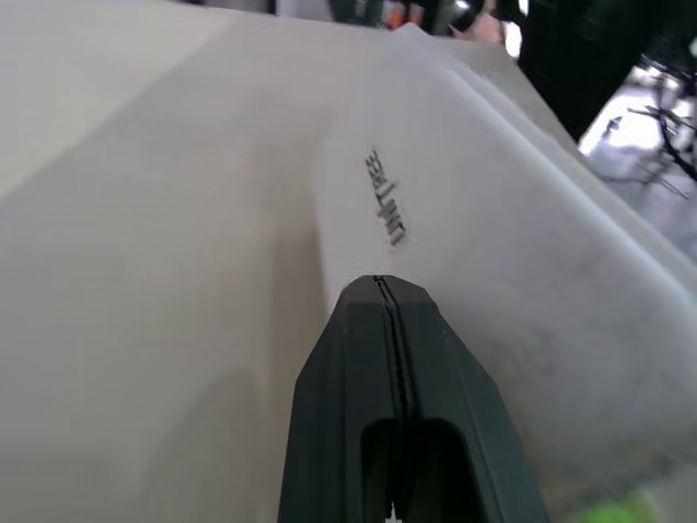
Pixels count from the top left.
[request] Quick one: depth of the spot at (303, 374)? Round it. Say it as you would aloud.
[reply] Seven centimetres.
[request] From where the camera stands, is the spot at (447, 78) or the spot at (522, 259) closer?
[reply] The spot at (522, 259).
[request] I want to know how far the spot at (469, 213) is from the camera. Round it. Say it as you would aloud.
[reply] Ten centimetres.
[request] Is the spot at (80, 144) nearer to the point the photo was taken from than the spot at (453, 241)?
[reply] Nope.
